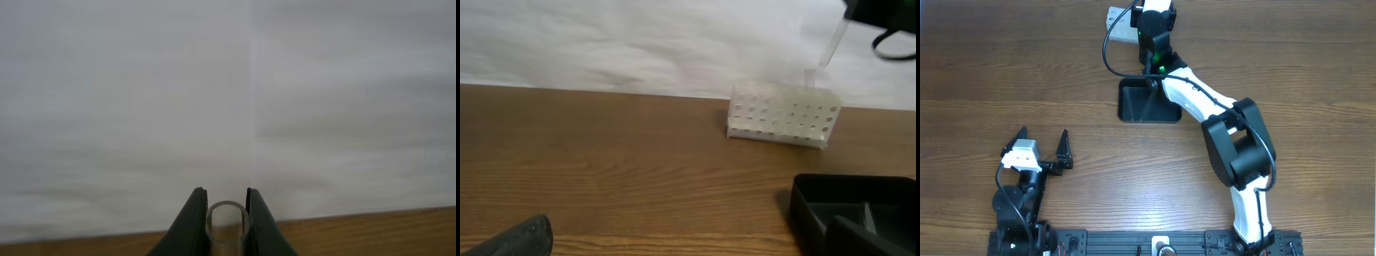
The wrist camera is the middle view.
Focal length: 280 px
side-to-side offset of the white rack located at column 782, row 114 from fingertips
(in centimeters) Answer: 14.2 centimeters right, approximately.
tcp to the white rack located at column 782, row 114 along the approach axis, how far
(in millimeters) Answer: Roughly 383 millimeters.
